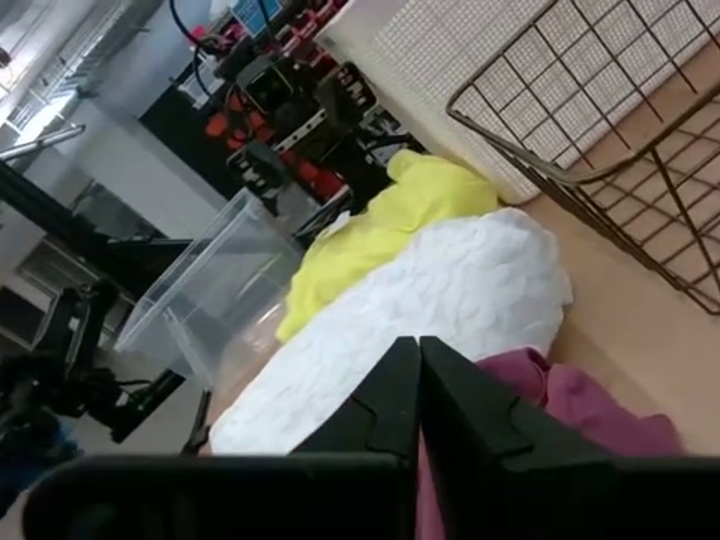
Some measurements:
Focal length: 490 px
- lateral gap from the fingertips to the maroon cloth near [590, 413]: Right: 7.6 cm
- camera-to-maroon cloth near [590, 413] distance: 18.5 cm
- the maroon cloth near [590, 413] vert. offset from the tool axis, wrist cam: Down: 6.0 cm
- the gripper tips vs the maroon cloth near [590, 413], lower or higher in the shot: Higher
